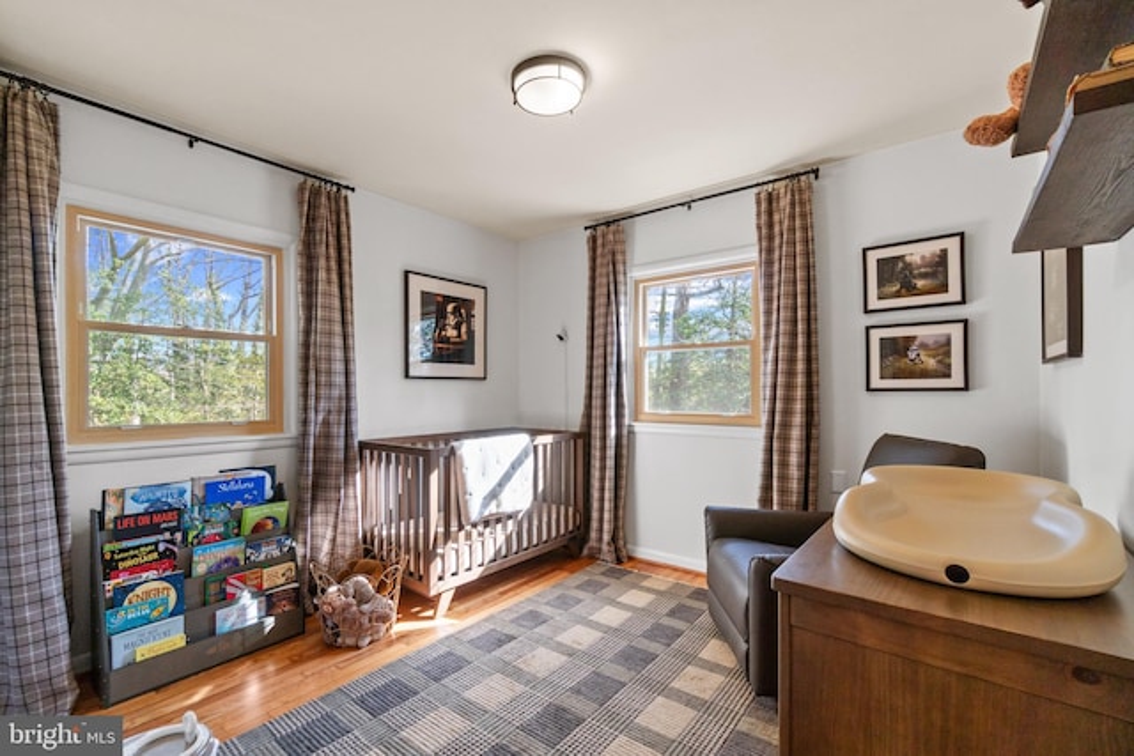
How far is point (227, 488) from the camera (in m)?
2.381
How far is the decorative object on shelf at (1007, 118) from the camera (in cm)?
97.0
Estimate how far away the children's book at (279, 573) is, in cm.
233.0
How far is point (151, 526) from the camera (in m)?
2.072
